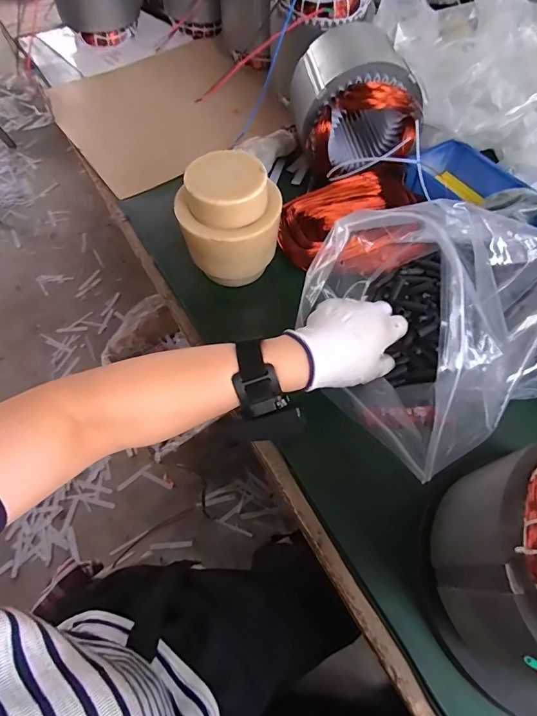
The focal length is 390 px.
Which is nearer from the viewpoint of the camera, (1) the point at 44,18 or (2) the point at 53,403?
(2) the point at 53,403

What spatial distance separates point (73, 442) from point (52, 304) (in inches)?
58.36

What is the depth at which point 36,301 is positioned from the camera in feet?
5.068

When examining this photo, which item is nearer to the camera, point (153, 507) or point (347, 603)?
point (347, 603)

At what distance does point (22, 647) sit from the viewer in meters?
0.203

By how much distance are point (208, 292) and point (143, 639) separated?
386 mm

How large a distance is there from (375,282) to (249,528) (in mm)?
863

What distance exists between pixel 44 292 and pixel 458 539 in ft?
5.559

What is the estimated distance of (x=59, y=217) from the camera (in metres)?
1.759

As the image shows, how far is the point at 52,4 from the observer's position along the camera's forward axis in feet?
2.988

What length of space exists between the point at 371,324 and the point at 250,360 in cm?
11.5

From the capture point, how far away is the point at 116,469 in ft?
3.838

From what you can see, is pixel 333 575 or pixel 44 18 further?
pixel 44 18

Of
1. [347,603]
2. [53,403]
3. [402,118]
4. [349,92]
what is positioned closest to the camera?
[53,403]

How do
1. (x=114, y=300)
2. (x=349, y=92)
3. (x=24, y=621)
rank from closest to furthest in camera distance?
(x=24, y=621)
(x=349, y=92)
(x=114, y=300)

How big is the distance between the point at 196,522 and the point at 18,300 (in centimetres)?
114.9

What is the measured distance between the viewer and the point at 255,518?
43.14 inches

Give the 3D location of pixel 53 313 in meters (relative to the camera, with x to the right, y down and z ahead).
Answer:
(-0.847, -0.174, 1.531)

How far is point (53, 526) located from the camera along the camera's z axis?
1099 millimetres

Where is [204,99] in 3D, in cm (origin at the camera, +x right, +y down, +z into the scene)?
(-11.8, -47.4, 71.2)

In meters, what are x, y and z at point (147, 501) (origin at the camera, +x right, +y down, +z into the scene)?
(-0.351, 0.416, 1.127)

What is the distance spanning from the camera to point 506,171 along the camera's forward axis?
20.58 inches

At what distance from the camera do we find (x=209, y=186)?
1.280 ft
